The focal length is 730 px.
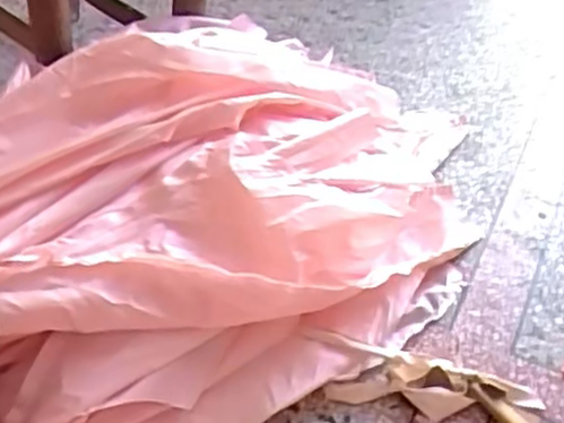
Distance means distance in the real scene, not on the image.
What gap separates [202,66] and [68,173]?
0.546ft

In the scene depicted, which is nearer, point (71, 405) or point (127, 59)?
point (71, 405)

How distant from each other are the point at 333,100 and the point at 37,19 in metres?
0.36

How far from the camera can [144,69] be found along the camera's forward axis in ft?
2.27

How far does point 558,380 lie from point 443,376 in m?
0.13

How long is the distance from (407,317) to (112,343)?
0.33m

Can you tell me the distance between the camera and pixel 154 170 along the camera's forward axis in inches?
25.95

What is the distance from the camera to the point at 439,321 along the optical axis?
2.596 feet

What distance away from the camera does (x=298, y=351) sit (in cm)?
71.2

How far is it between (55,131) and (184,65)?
13.4 centimetres

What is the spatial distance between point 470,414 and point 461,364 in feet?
0.20

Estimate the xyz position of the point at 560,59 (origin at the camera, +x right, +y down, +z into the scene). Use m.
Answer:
(0.474, -0.259, 1.240)

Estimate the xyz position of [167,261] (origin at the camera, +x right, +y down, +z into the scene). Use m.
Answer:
(-0.097, 0.043, 0.622)

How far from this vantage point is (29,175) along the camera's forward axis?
63.6 centimetres

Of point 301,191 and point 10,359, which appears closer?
point 10,359

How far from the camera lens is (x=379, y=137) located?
88.1 cm

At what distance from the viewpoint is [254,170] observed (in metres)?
0.68

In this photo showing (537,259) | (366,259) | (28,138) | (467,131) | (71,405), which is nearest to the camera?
(71,405)

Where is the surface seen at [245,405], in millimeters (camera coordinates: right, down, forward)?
(-33, 176, 666)

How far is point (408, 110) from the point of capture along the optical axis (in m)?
1.06

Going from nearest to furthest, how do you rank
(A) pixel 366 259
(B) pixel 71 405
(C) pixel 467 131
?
(B) pixel 71 405, (A) pixel 366 259, (C) pixel 467 131

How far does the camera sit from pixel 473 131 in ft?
3.41

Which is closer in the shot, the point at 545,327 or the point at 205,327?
the point at 205,327
